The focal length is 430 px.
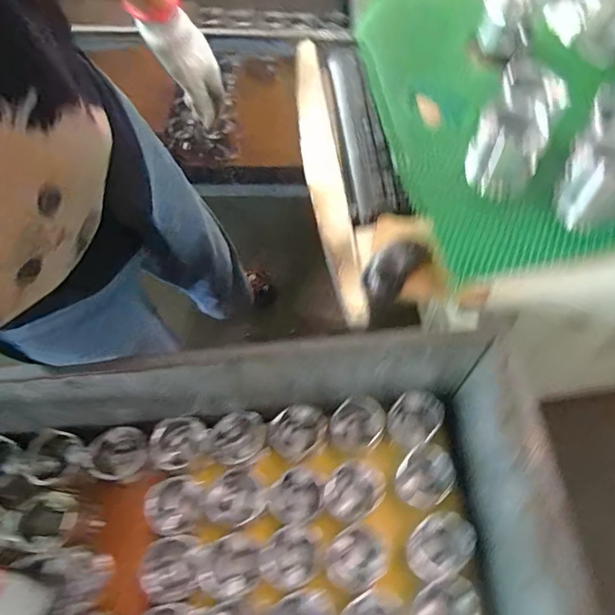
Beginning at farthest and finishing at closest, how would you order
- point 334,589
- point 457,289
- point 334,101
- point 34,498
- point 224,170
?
point 224,170 → point 334,101 → point 34,498 → point 334,589 → point 457,289

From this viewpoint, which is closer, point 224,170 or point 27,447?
point 27,447

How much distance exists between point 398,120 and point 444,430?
0.531 m

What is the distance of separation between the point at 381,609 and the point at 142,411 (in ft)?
1.633

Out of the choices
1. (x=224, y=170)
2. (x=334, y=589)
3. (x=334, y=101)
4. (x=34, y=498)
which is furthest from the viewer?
(x=224, y=170)

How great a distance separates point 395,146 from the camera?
71.9cm

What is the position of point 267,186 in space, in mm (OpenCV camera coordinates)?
(-112, -364, 1365)

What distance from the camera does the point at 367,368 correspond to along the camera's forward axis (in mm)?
660

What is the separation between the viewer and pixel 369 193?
694mm

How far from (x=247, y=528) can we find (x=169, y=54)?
0.659m

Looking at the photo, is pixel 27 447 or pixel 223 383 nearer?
pixel 223 383

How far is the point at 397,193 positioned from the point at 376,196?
0.114 feet

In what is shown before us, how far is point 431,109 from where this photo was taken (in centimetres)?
67.9

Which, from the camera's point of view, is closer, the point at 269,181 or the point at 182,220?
the point at 182,220

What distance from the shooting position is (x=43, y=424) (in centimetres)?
74.8

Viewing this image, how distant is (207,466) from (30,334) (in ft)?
1.397

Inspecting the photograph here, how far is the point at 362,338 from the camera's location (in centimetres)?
59.9

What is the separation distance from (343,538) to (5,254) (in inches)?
23.43

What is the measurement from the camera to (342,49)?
929mm

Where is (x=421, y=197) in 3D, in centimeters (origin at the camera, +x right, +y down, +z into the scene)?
(17.6, -16.5, 64.7)

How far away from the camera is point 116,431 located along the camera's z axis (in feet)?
2.495

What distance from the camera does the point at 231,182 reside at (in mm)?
1362

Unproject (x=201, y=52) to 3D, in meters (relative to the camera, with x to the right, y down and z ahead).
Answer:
(-0.122, -0.303, 0.559)
